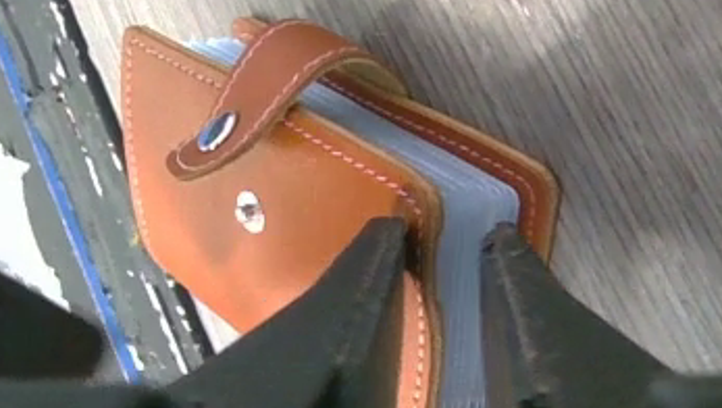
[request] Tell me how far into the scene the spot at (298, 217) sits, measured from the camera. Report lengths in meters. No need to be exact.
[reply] The depth is 0.17 meters.
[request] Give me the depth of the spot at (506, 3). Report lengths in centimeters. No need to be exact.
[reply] Looks like 16 centimeters.
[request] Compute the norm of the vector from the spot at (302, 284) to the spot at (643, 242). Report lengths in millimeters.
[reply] It's about 66 millimeters.
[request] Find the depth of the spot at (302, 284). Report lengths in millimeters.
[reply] Approximately 177 millimeters.
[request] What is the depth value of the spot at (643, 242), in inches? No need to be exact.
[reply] Roughly 6 inches from the viewpoint.
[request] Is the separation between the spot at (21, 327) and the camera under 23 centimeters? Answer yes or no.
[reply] Yes.
